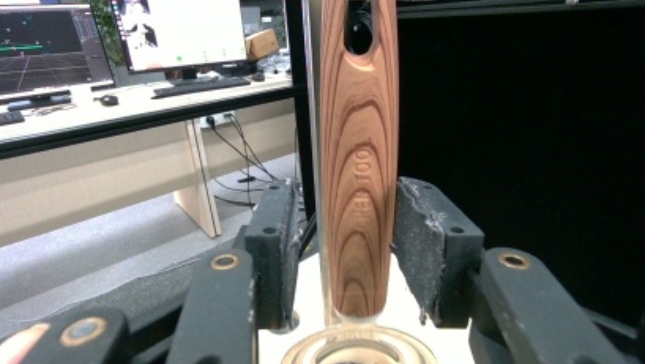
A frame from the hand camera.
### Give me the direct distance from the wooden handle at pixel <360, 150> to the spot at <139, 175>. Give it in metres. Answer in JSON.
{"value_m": 1.59}

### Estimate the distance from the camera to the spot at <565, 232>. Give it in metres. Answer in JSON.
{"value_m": 0.94}

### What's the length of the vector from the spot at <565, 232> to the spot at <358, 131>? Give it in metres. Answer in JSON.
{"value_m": 1.07}

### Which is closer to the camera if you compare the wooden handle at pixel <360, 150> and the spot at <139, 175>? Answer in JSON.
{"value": "wooden handle at pixel <360, 150>"}

